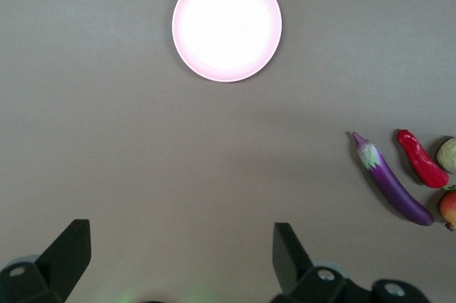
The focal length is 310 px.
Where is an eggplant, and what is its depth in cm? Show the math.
Location: (388, 185)
Endpoints: (379, 189), (395, 176)
Span in the image = √((395 − 379)² + (189 − 176)²) = 21 px
True span ≈ 3.9 cm
Depth = focal length × true span / span in the image = 310 × 3.9 / 21 = 57.6 cm
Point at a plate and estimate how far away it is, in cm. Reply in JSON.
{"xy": [226, 18], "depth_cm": 57.8}
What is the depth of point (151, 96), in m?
0.615
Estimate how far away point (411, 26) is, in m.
0.578
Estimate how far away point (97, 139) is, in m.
0.634
